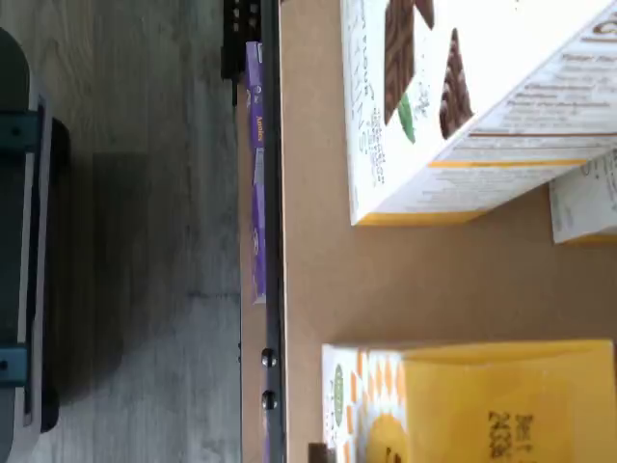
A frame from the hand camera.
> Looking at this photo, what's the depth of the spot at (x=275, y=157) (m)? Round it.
Roughly 0.28 metres.
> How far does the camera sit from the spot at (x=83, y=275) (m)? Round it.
Roughly 0.93 metres.
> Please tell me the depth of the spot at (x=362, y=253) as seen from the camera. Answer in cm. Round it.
Roughly 25 centimetres.
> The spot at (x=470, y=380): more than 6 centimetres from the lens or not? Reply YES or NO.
YES.
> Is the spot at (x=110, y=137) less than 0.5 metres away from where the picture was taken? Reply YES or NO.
NO.
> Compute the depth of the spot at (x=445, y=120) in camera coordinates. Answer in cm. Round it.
Roughly 14 centimetres.
